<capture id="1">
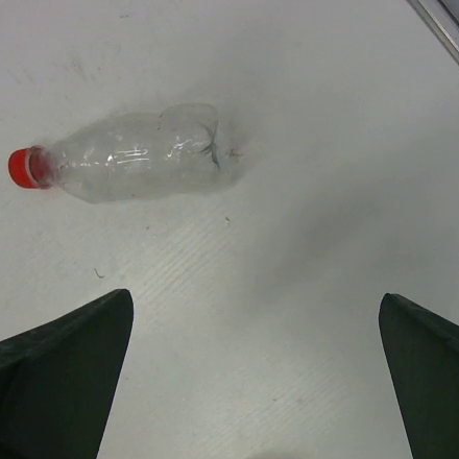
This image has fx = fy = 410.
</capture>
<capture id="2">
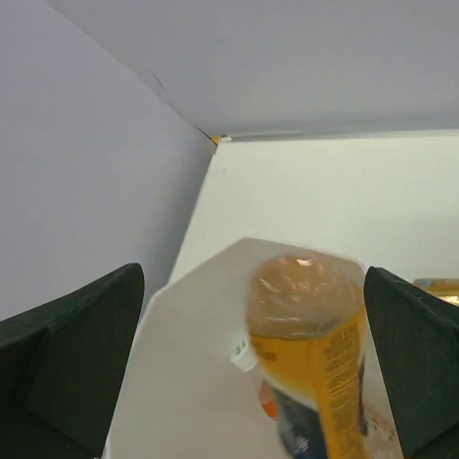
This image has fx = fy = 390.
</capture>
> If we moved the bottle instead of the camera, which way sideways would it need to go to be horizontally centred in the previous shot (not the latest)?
right
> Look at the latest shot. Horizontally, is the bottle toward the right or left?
right
